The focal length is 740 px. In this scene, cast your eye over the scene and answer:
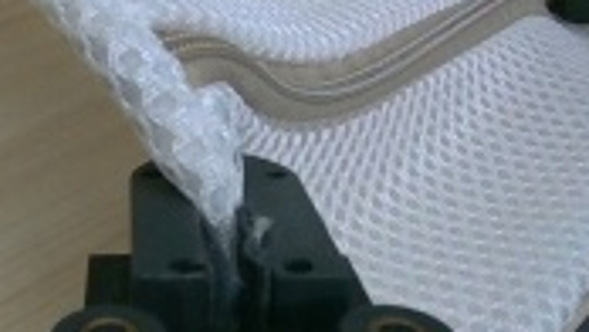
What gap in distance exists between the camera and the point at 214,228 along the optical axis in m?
0.093

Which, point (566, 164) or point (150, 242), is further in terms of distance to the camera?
point (566, 164)

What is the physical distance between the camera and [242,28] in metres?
0.148

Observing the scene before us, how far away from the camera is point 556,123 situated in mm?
191

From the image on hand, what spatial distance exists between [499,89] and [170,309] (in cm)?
13.2

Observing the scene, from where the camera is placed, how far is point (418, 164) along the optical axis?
0.168 metres

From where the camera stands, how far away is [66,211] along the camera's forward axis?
14.2 centimetres

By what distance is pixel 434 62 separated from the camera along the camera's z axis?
18.6 cm

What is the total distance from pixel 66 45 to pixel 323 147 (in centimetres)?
6.1

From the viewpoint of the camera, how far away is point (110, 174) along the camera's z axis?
5.96 inches

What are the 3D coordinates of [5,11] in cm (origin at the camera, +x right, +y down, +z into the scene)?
(-6.4, -3.4, 15.3)

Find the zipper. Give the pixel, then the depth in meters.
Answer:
(353, 76), 0.169 meters

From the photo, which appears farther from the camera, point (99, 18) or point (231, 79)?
point (231, 79)

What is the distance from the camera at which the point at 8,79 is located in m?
0.147

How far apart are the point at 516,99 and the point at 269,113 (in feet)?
0.235

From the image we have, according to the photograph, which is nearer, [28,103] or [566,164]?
[28,103]

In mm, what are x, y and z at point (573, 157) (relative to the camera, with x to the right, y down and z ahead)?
(63, -2, 186)

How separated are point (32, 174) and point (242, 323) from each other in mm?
72
